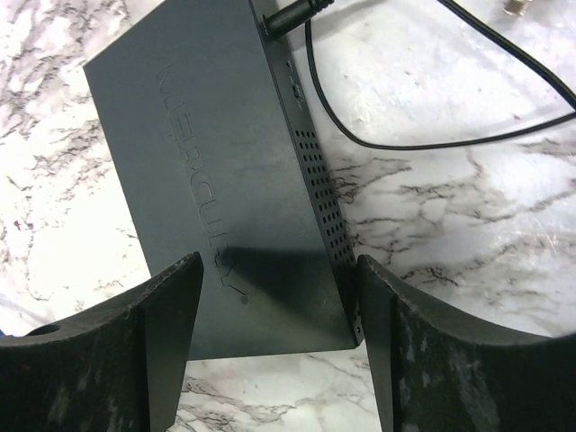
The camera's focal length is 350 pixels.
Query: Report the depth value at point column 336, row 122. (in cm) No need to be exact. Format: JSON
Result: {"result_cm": 15}
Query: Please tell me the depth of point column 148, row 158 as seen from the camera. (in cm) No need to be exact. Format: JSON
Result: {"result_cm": 17}
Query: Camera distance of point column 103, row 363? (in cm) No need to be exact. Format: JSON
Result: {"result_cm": 7}
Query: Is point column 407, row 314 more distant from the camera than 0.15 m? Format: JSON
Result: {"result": false}
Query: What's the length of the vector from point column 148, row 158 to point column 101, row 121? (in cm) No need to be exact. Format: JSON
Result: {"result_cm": 4}
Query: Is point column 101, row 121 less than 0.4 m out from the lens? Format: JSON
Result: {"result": true}
